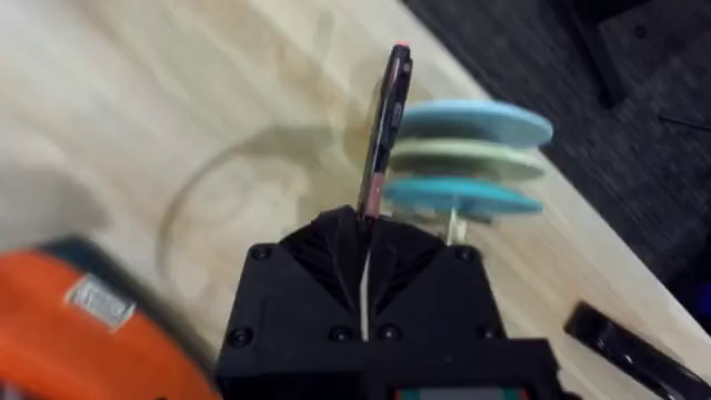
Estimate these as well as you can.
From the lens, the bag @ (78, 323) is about 24 centimeters away.
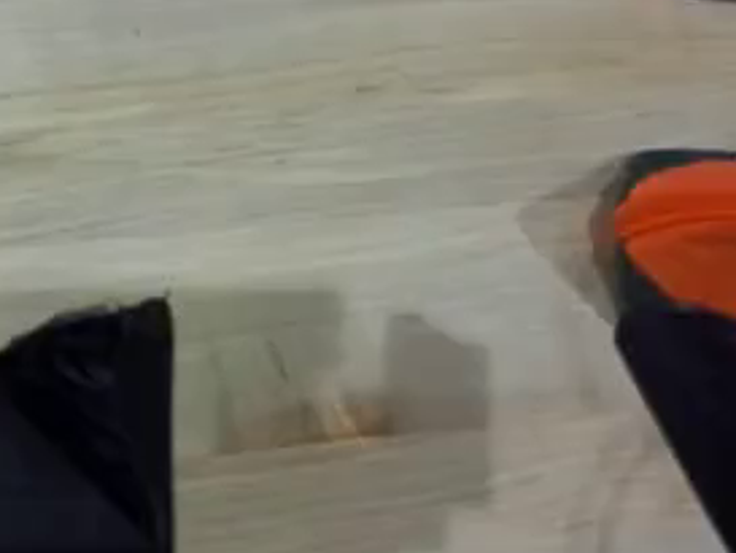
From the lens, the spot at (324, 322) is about 41 centimeters away.
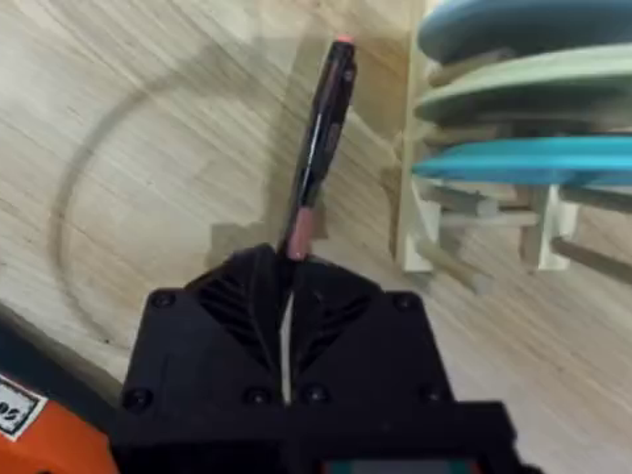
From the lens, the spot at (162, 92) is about 21 centimeters away.
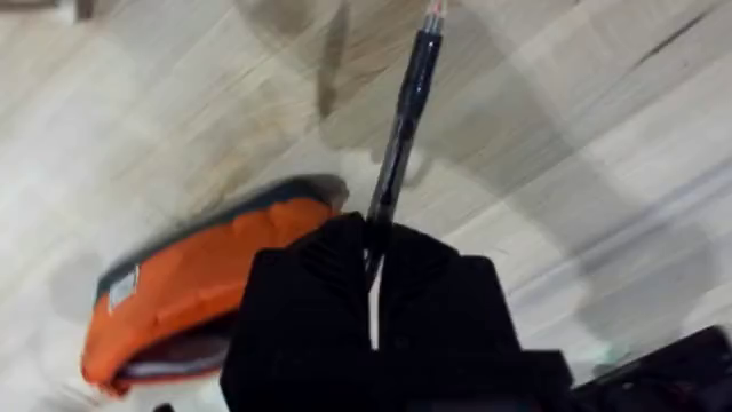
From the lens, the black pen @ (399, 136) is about 19 centimeters away.
